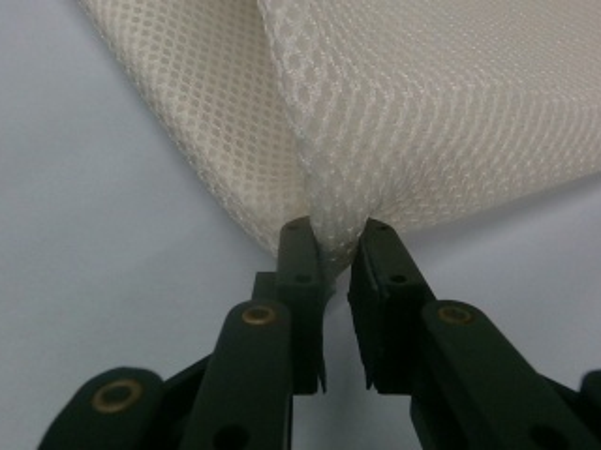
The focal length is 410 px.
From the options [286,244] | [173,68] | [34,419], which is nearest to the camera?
[286,244]

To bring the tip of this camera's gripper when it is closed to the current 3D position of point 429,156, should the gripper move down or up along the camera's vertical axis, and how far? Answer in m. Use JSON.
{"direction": "up", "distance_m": 0.024}

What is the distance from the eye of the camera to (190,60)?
144 mm

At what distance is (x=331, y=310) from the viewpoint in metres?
0.119

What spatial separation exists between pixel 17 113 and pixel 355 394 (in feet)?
0.496

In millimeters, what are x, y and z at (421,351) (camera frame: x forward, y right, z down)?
(71, 21, 22)

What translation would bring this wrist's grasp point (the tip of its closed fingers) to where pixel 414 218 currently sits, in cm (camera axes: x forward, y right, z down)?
(1.2, 2.6, -0.8)

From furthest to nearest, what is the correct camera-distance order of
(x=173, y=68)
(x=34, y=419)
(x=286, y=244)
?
(x=173, y=68) > (x=34, y=419) > (x=286, y=244)

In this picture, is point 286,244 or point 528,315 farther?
point 528,315

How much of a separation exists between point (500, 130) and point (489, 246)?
0.048 meters

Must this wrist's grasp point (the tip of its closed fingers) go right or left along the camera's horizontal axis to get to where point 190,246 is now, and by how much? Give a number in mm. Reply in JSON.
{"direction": "left", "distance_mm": 45}

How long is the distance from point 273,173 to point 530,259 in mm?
101

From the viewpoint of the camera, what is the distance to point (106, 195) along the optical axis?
13.6cm

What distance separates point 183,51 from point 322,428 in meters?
0.135

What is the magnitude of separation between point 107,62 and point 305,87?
0.341ft

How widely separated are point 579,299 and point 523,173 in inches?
2.25

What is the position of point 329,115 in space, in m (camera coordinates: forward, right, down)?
(0.090, 0.006, -0.024)

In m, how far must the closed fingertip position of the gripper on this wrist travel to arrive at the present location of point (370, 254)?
0.026

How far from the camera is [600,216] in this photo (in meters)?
0.162

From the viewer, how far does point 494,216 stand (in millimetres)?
153

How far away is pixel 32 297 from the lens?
12.3 cm

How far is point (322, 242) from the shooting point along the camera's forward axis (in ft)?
0.326

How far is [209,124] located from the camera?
13.1 cm

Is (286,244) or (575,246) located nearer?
(286,244)

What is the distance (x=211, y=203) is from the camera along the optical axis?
130 millimetres

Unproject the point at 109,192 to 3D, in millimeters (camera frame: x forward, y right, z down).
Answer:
(137, -65, -11)
